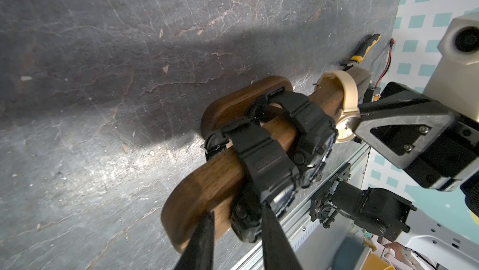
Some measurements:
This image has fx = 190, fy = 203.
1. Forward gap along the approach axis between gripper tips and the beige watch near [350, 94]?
About 0.103 meters along the axis.
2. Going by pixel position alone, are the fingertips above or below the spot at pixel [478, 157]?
The fingertips appear below the spot at pixel [478, 157] in the photo.
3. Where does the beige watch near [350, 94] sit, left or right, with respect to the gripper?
Confirmed: right.
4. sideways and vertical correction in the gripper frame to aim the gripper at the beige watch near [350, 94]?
Shift 0.107 meters right and 0.027 meters up.
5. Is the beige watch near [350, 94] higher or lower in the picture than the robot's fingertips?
The beige watch near [350, 94] is higher in the picture.
